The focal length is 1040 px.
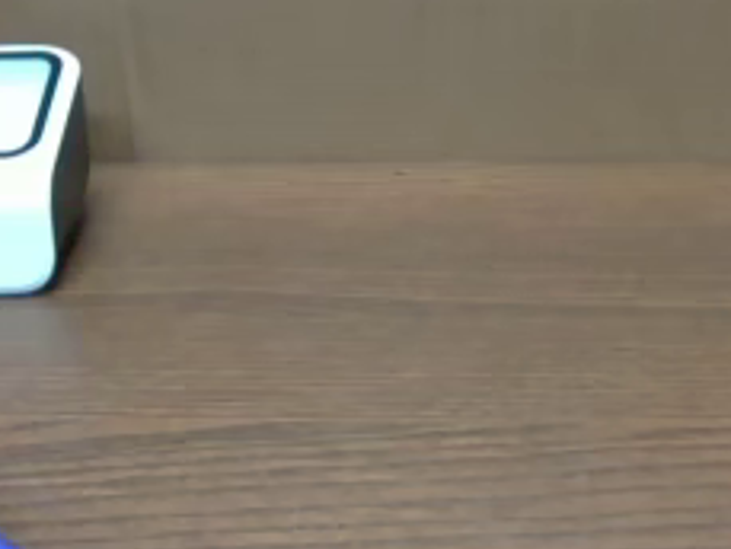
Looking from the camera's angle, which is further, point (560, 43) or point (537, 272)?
point (560, 43)

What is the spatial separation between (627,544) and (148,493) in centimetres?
17.0

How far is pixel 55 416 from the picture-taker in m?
0.425

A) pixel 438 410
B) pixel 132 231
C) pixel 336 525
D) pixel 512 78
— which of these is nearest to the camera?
pixel 336 525

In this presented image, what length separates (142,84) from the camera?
2.068 ft

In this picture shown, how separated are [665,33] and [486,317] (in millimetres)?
232

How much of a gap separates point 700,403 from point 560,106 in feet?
0.842

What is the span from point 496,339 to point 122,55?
0.305 metres

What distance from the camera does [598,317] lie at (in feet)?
1.574

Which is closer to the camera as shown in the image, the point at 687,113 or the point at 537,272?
the point at 537,272

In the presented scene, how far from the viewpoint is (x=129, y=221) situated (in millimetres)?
576

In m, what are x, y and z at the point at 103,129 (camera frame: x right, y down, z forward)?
(-0.164, -0.092, 0.647)

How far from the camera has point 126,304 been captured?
1.639 feet

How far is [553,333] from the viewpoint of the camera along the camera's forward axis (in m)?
0.467

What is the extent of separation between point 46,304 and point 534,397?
0.237 m

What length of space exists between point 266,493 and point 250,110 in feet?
1.027

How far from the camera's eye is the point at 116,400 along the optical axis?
0.432 meters

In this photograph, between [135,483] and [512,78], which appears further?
[512,78]

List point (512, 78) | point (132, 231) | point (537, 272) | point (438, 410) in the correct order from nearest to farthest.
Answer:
1. point (438, 410)
2. point (537, 272)
3. point (132, 231)
4. point (512, 78)

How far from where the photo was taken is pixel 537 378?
1.436 feet

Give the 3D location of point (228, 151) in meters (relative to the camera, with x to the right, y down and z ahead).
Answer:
(-0.086, -0.078, 0.650)

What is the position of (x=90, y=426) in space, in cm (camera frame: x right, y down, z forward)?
(-10.9, 6.0, 41.8)

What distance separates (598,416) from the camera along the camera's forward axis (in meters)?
0.415
